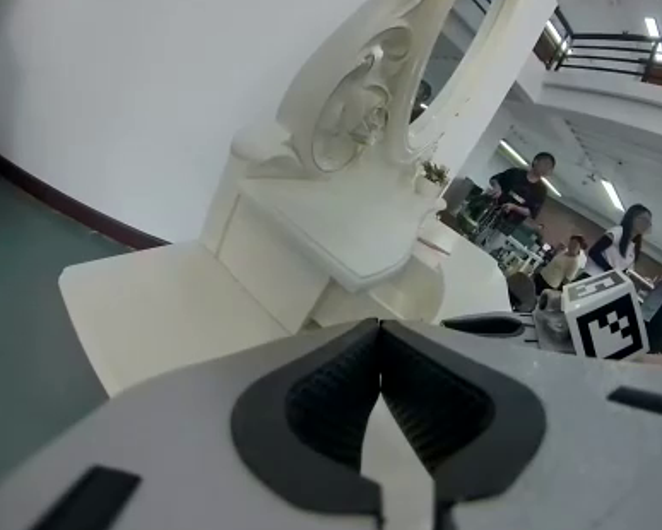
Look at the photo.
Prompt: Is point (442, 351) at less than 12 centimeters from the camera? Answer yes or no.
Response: yes

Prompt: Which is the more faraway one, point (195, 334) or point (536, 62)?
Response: point (536, 62)

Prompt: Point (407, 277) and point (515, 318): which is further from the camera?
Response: point (407, 277)

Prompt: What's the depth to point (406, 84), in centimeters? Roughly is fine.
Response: 26

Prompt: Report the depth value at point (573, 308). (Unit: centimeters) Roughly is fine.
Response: 15

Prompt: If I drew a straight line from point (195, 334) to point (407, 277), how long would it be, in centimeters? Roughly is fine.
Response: 24

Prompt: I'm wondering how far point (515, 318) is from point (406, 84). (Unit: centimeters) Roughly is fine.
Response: 30

